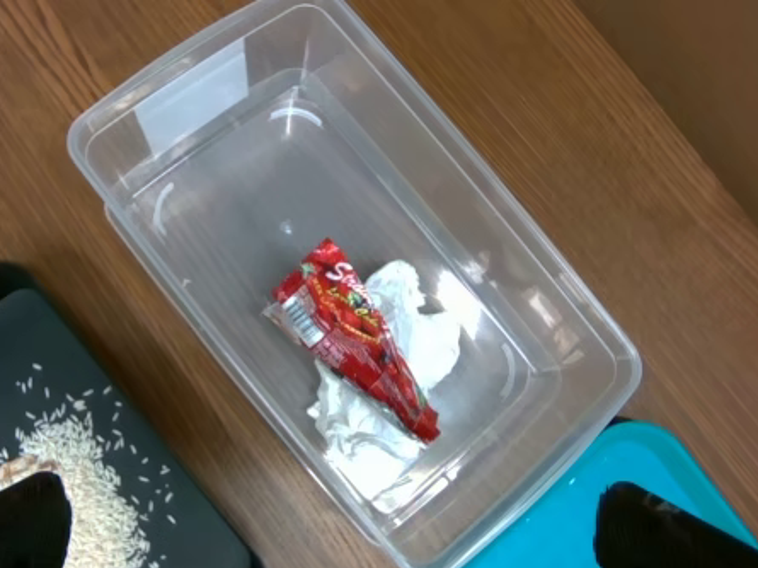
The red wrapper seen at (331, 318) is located 244 millimetres from the end effector's fingertips.
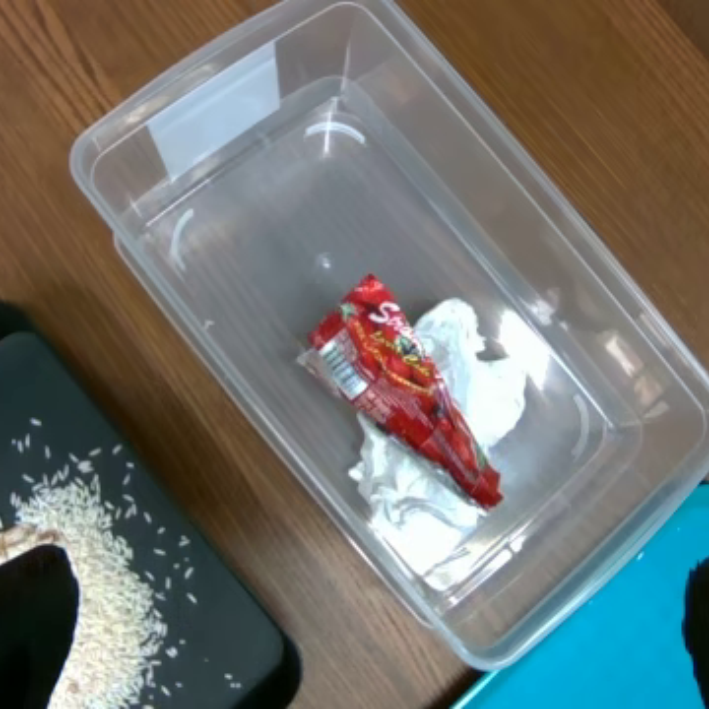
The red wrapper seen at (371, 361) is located 244 millimetres from the end effector's fingertips.
